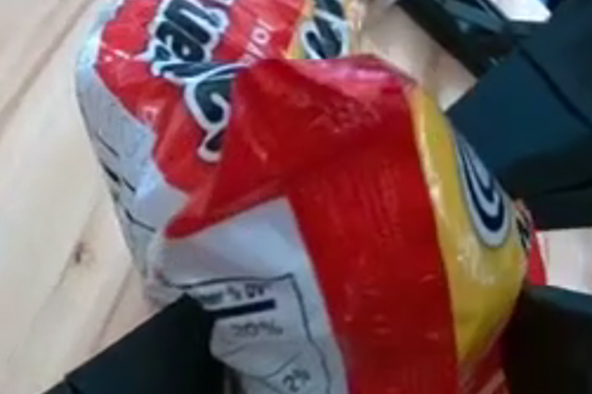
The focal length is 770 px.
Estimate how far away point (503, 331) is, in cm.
9.8
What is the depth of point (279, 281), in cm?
8.9
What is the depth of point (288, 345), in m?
0.09
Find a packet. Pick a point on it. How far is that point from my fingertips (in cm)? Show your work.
Where the fingertips would meet: at (363, 323), depth: about 11.0 cm
Packet: at (314, 208), depth: about 8.6 cm
Ahead = object depth - fingertip depth = 8.6 - 11.0 = -2.4 cm
Right of the fingertips: about -0.8 cm
Down from the fingertips: about -1.7 cm
Straight-line distance = sqrt(ahead^2 + right^2 + down^2) = sqrt((-2.4)^2 + (-0.8)^2 + (-1.7)^2) = 3.0 cm
